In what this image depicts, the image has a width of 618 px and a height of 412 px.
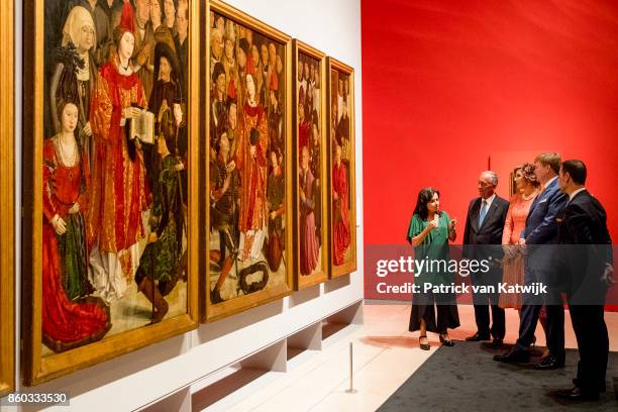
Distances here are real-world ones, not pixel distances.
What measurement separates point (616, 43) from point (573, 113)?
1162mm

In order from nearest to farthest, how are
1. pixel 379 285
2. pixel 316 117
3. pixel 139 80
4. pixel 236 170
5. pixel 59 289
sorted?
pixel 59 289, pixel 139 80, pixel 236 170, pixel 316 117, pixel 379 285

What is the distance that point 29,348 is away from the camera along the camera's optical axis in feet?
10.6

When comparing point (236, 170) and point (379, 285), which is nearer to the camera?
point (236, 170)

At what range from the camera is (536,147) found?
10047mm

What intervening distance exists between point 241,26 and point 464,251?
3.86m

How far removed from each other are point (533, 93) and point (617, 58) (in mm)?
1252

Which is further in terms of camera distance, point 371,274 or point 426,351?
point 371,274

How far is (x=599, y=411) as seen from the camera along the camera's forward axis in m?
5.10

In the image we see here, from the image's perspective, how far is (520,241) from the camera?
22.4 ft

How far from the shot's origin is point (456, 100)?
10.5 m

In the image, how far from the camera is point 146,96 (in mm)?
4141

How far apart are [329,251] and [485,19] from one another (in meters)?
5.18

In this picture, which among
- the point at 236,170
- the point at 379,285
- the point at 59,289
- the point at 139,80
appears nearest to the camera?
the point at 59,289

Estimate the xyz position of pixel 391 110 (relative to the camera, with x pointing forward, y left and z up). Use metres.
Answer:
(10.74, -1.34, 1.56)

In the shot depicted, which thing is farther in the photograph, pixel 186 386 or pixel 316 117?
pixel 316 117

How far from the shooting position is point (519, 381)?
237 inches

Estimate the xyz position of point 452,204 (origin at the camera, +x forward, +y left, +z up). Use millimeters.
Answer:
(10445, -2284, 24)

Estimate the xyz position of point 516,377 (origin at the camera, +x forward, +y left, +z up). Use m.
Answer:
(6.17, -1.94, -1.60)

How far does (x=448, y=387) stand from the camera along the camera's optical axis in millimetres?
5852

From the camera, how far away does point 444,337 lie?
7.52 metres

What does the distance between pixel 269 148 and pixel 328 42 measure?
2.30 meters

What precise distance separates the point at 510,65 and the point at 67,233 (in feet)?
27.4
